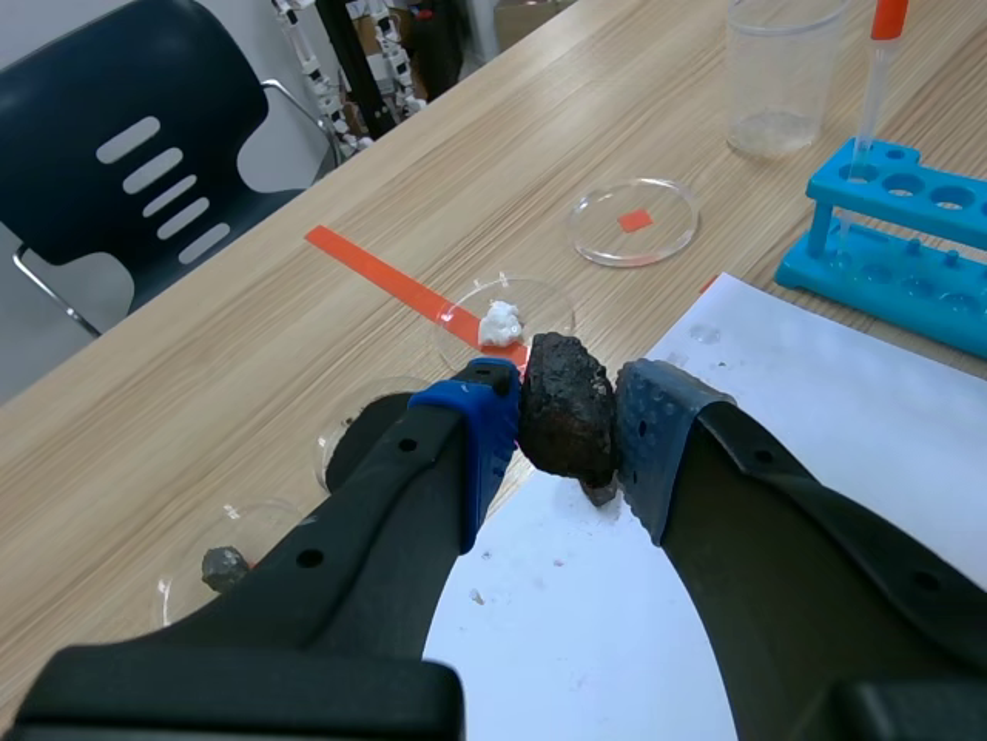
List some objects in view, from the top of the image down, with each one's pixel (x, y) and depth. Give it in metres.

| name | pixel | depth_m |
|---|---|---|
| plastic tube with orange cap | [882, 28] | 0.262 |
| clear plastic cup | [782, 54] | 0.396 |
| black chair | [122, 136] | 0.935 |
| orange tape strip | [639, 219] | 0.439 |
| clear petri dish | [643, 221] | 0.436 |
| blue test tube rack | [938, 295] | 0.324 |
| orange tape strip | [424, 301] | 0.439 |
| clear petri dish | [542, 306] | 0.408 |
| white chunk | [501, 326] | 0.387 |
| clear petri dish | [355, 402] | 0.393 |
| clear petri dish | [252, 530] | 0.350 |
| white paper sheet | [563, 619] | 0.278 |

